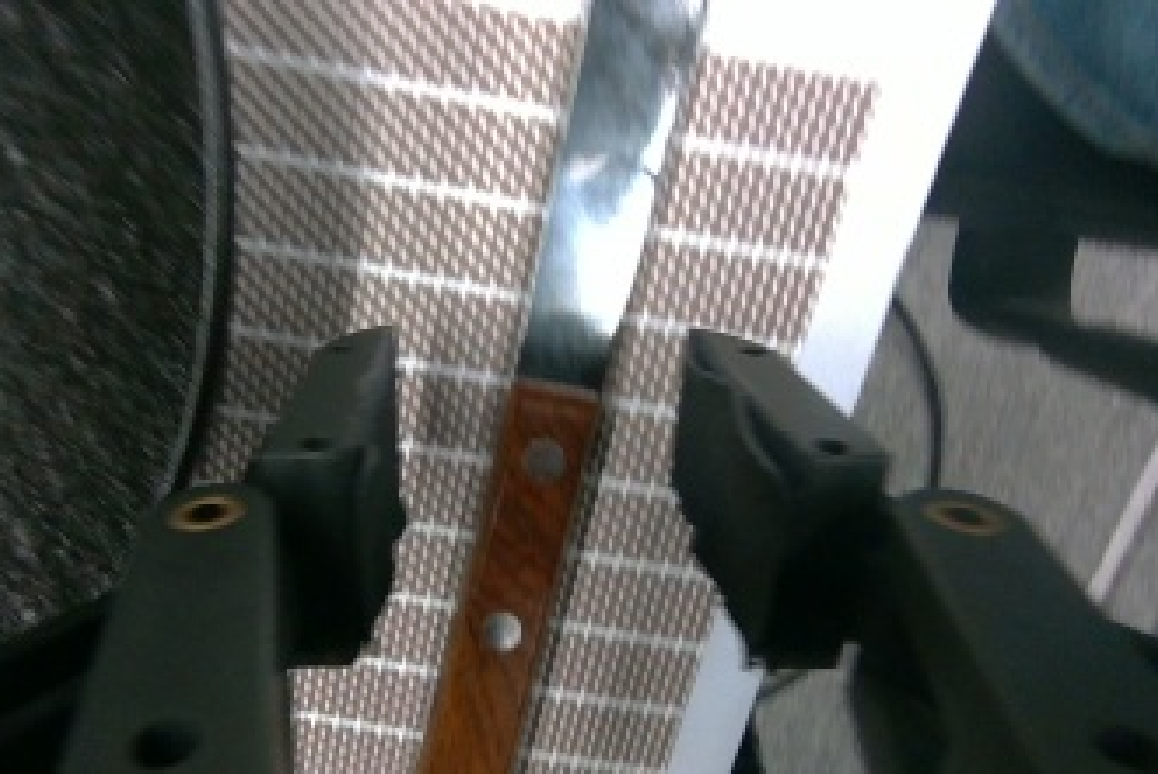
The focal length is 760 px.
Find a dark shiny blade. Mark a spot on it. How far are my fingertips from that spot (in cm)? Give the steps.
Where the fingertips would meet: at (554, 434), depth: about 11.2 cm
Dark shiny blade: at (572, 274), depth: about 11.0 cm
Ahead = object depth - fingertip depth = 11.0 - 11.2 = -0.2 cm
Right of the fingertips: about 0.3 cm
Down from the fingertips: about -2.3 cm
Straight-line distance = sqrt(ahead^2 + right^2 + down^2) = sqrt((-0.2)^2 + 0.3^2 + (-2.3)^2) = 2.3 cm
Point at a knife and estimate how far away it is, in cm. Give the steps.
Location: (603, 124)
Opposite edges: (510, 410), (595, 429)
Span in the image = sqrt((595 - 510)^2 + (429 - 410)^2) = 87 px
True span: about 1.3 cm
Depth = focal length * true span / span in the image = 760 * 1.3 / 87 = 11.4 cm
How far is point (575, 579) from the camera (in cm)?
12.4
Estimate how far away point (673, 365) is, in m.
0.11
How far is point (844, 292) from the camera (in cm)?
11.1
